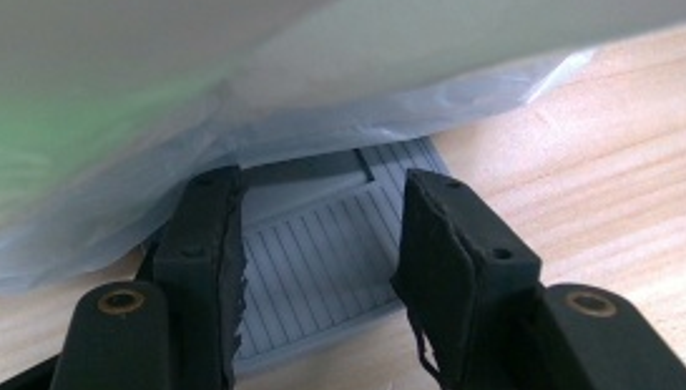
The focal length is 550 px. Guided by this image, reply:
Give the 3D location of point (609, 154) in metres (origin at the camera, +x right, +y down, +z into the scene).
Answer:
(0.069, -0.011, 0.153)

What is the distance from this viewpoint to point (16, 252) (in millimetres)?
93

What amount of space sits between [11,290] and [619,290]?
13.3 cm

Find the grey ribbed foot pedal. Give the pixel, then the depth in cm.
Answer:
(317,255), 10.6 cm

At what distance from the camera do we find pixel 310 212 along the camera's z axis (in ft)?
0.36

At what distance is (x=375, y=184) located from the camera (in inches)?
4.63

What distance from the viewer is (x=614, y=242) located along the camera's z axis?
0.14 metres

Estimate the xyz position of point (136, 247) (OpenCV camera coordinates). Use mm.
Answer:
(-41, 10, 103)

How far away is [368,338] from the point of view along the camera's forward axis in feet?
0.39

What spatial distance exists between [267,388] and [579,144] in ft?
0.34

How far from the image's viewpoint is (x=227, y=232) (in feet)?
0.26

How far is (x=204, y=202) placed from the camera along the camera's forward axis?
86 mm

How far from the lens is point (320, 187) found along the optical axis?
0.12 metres

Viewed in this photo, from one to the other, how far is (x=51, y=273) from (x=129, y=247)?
1.6 cm

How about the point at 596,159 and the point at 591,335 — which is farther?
the point at 596,159

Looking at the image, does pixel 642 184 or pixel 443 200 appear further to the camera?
pixel 642 184

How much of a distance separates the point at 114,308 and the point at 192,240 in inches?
0.56

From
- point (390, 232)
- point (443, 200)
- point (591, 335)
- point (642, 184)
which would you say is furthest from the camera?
point (642, 184)
